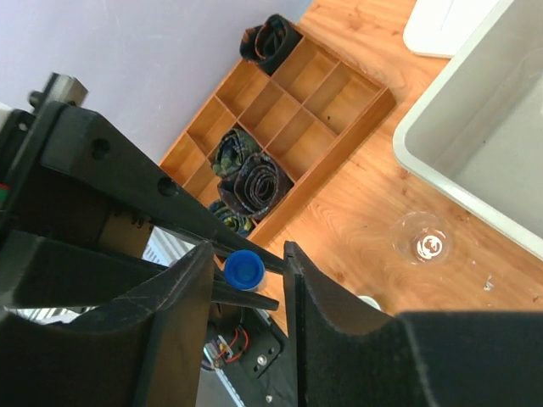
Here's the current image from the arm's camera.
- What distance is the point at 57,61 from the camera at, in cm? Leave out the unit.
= 49.2
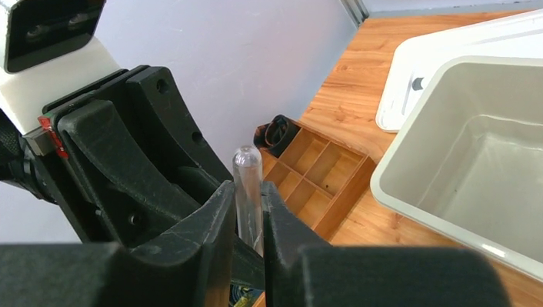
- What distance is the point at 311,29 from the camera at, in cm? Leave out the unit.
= 78.4
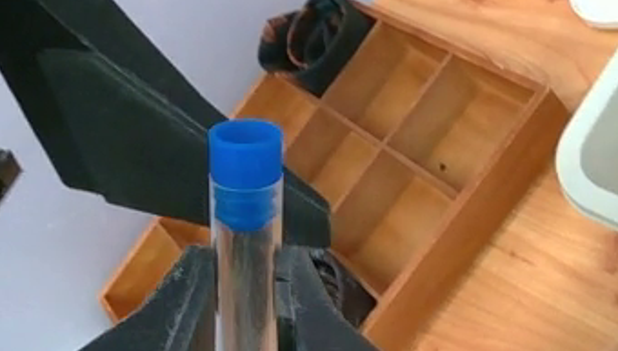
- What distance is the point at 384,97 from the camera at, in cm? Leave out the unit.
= 64.8
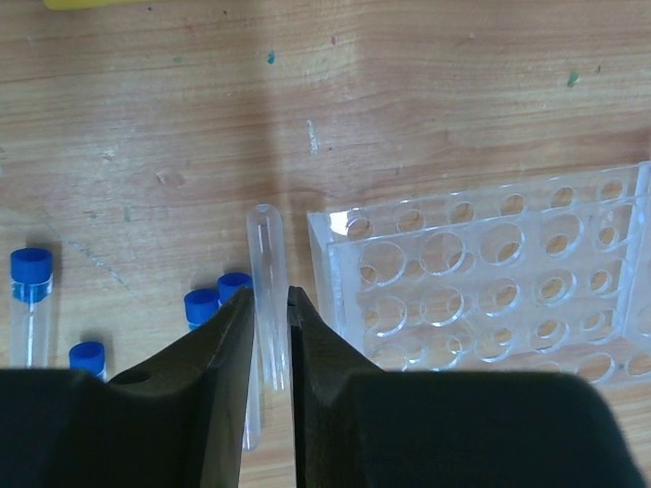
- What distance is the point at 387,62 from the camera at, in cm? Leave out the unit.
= 14.4
